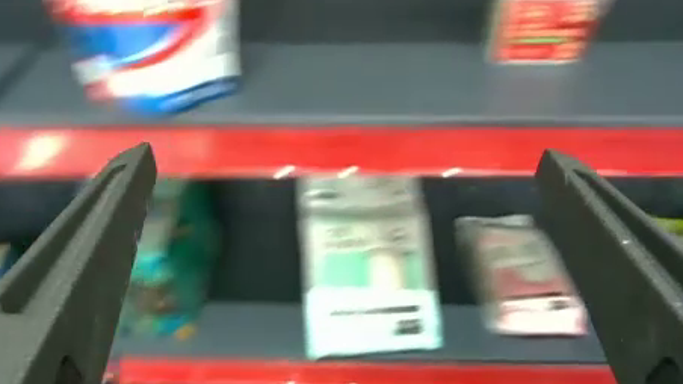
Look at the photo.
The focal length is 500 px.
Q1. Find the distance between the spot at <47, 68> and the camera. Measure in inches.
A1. 18.1 in

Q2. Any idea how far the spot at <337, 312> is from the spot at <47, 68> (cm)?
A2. 45.7 cm

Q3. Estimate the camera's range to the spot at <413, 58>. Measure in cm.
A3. 46.8 cm

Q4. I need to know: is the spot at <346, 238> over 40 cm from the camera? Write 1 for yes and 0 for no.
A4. 1

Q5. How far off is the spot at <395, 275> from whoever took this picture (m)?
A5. 0.708 m

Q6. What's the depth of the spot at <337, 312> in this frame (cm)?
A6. 68.6 cm

